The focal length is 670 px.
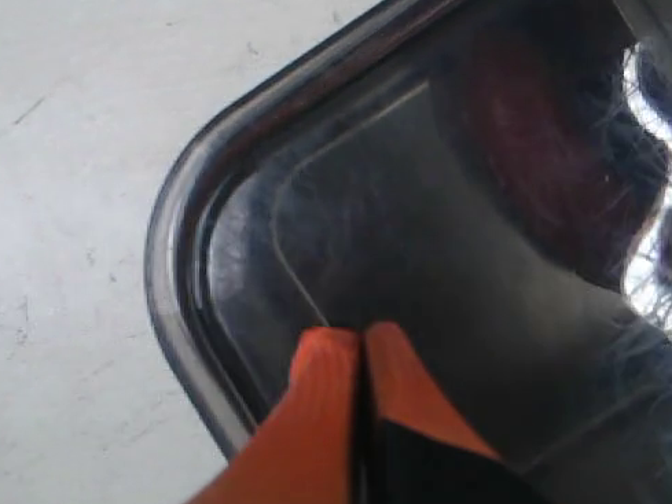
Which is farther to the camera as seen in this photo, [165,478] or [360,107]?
[165,478]

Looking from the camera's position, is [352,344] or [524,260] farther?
[524,260]

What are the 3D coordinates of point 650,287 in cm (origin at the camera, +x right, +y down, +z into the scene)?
(9.5, 1.1, 20.5)

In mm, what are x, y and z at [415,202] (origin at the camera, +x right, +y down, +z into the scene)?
(25, -15, 208)

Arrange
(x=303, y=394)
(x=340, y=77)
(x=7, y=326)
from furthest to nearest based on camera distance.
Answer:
(x=7, y=326) > (x=340, y=77) > (x=303, y=394)

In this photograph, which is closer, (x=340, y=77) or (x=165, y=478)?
(x=340, y=77)

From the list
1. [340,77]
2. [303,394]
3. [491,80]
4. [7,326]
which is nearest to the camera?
[303,394]

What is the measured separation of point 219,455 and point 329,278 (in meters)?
0.068

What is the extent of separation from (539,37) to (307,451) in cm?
16.1

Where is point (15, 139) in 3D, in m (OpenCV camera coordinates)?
(-0.099, -0.035, 0.212)

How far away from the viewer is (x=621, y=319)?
20.6 centimetres

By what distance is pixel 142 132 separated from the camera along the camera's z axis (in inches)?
8.32

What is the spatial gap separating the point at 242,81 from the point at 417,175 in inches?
2.43

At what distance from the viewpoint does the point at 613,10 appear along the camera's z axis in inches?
7.70

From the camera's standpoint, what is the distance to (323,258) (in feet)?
0.699

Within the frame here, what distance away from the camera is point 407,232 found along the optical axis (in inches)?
8.24

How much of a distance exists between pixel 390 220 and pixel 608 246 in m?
0.066

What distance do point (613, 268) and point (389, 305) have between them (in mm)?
69

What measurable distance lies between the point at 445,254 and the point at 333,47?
0.086m

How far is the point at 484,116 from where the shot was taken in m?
0.203

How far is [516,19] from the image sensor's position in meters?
0.198

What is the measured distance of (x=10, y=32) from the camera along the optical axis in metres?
0.207

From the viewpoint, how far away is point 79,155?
213mm
